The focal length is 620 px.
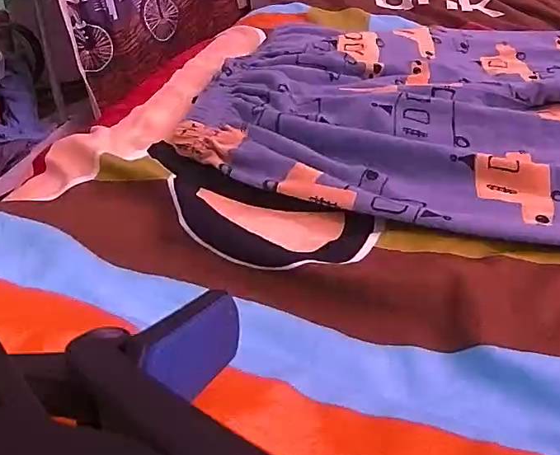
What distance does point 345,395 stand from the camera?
197mm

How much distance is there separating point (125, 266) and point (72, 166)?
0.10m

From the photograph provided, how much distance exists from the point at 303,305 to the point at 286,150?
0.13 metres

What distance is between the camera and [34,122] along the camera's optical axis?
1.09 m

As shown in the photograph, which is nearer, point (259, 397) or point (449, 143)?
point (259, 397)

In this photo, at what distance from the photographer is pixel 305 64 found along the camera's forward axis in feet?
1.45

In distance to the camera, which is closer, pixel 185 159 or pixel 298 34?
pixel 185 159

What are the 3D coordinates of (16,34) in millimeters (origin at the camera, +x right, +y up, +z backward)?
(-607, 395, -1227)

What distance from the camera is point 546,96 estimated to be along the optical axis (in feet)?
1.31

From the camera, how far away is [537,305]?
22.9 centimetres

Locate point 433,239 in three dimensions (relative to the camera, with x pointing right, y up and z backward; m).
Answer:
(0.071, -0.006, -0.281)

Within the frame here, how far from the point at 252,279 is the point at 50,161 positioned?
0.16 metres

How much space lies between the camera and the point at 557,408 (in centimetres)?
18.1

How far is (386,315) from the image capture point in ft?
0.77

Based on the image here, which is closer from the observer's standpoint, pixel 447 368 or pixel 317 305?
pixel 447 368

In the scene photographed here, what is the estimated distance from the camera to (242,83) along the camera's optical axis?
16.60 inches

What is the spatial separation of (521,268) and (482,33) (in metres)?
0.38

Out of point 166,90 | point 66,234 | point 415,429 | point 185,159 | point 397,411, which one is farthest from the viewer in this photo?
point 166,90

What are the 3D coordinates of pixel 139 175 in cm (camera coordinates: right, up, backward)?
(-7.6, 2.6, -32.5)

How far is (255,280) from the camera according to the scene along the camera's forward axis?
25.6 cm

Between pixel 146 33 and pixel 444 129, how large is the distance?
2.794 feet

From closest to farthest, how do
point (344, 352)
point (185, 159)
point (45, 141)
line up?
point (344, 352)
point (185, 159)
point (45, 141)

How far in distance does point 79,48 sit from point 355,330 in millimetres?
903
